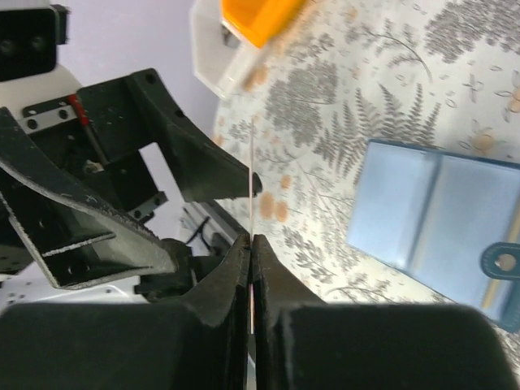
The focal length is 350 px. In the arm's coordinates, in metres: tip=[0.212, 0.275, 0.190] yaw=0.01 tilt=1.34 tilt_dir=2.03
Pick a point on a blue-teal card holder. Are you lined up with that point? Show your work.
Blue-teal card holder: pixel (457, 215)
Spot straight below the gripper: (484, 249)
Offset right in the picture ≈ -0.015 m
Offset up in the picture ≈ 0.024 m
Picture right, in the arm's axes = (cos(yaw), sin(yaw)) = (cos(0.01), sin(0.01)) = (1.000, 0.010)
Picture up, in the arm's axes = (-sin(yaw), cos(yaw)) = (-0.010, 1.000)
Move = offset right * picture right + offset up * picture up = -0.015 * (1.000, 0.010) + 0.024 * (-0.010, 1.000) = (-0.015, 0.024) m
Goal = tip + move = (0.212, 0.275) + (-0.015, 0.024) = (0.197, 0.299) m
Distance to move = sqrt((-0.015)^2 + 0.024^2) = 0.028 m
Lined up (within 0.02 m)? 0.028 >= 0.02, so no
